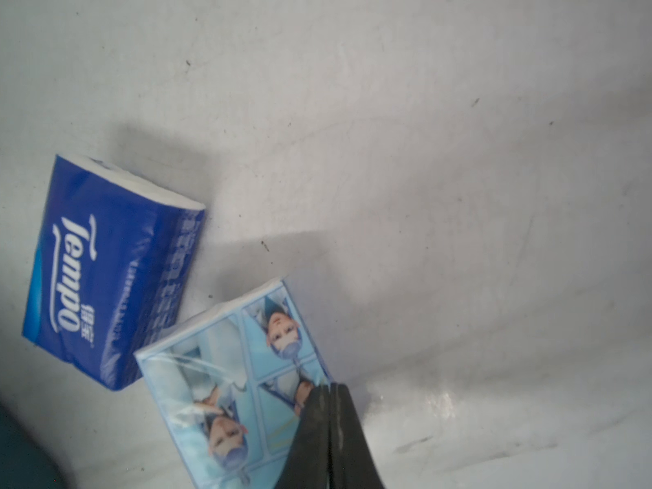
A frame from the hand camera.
[request] 0.067 m — is the dark blue packet located at x=109, y=270 closer than that to the camera?
[reply] Nope
[request] the depth at the spot at pixel x=55, y=470? Round it.
[reply] 0.14 m
[request] What's the length of the vector from the light blue packet located at x=224, y=380 to the dark blue packet located at x=109, y=270? Round it.
[reply] 0.06 m
[request] What's the z-distance of the light blue packet located at x=224, y=380 from the camera? Round it.
[reply] 0.08 m
[request] Has the spot at pixel x=371, y=248 got more than 0.07 m of space between it and the camera?
[reply] Yep
